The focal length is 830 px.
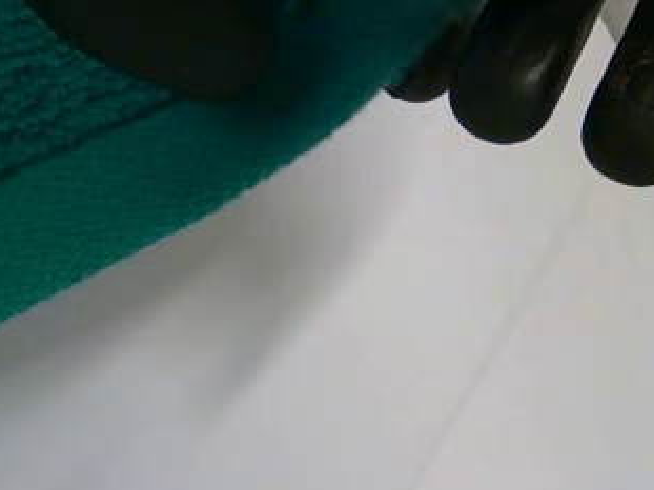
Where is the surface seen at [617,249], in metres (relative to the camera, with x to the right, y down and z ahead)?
(0.152, 0.002, 0.427)

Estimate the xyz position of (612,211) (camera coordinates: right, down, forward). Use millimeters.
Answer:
(154, -18, 438)

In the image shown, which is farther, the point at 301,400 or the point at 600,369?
the point at 600,369

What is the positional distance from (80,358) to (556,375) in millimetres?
214

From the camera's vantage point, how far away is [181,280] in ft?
0.679

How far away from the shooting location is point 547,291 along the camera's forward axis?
1.153 ft

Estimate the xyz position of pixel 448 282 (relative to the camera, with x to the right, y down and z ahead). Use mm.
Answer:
(44, 13, 295)

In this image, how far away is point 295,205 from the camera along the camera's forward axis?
24.6cm

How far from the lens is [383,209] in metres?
0.279

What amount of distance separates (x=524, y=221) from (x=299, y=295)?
5.99 inches

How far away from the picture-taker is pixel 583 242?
395 millimetres

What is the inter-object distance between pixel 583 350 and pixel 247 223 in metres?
0.197

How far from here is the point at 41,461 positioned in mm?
175

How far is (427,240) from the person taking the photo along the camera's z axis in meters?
0.292

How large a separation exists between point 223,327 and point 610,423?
0.221 meters

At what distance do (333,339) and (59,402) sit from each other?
0.280ft

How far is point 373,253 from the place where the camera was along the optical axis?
26.7cm

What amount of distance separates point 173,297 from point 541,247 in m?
0.203

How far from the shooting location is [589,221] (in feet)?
1.337
